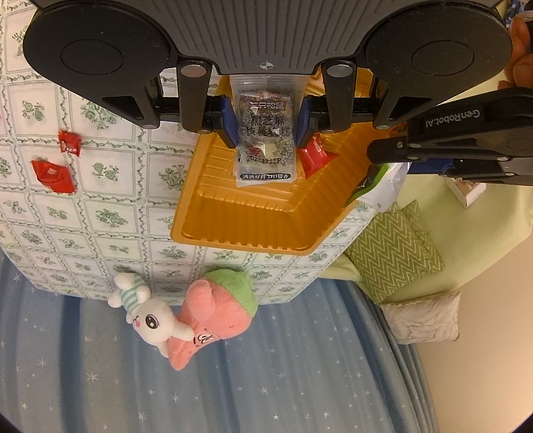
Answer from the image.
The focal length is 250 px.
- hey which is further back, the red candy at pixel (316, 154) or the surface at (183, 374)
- It's the surface at (183, 374).
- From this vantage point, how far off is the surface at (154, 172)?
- Somewhere near 11.4 inches.
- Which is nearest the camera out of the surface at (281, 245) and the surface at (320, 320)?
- The surface at (281, 245), by the look of it.
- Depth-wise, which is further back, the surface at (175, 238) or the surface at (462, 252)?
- The surface at (462, 252) sits farther back.
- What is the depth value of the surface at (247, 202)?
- Close to 14.3 inches.
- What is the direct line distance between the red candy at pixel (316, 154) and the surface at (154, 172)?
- Approximately 7.8 inches.
